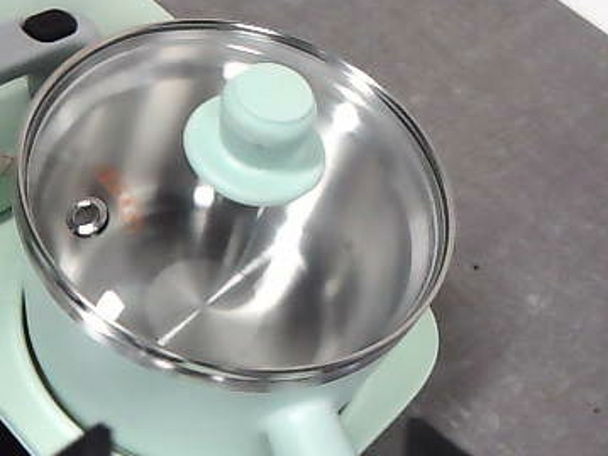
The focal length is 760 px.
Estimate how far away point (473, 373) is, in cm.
42.3
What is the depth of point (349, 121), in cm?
30.9
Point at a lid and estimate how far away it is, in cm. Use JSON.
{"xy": [229, 190], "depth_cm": 24.9}
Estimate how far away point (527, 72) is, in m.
0.584
